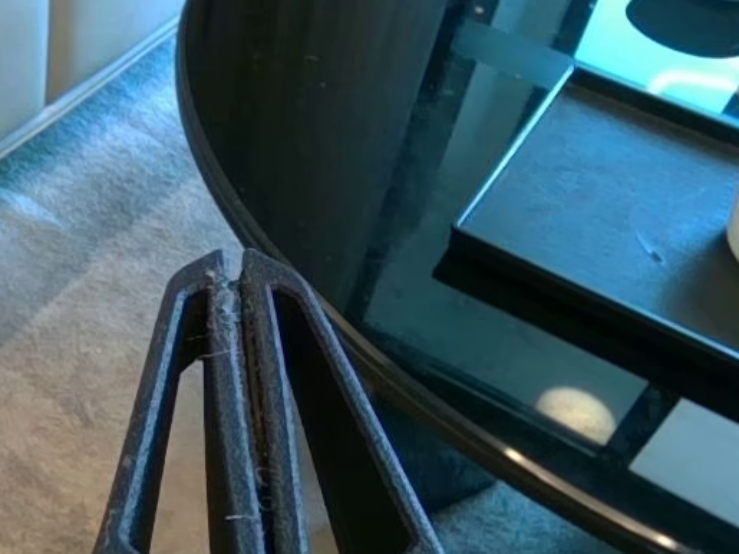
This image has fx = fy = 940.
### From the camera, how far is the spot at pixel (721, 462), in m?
0.52

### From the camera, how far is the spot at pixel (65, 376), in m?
1.00

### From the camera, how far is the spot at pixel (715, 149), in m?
0.73

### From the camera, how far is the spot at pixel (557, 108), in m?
0.74

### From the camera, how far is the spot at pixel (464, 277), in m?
0.58

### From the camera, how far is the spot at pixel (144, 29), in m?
1.26

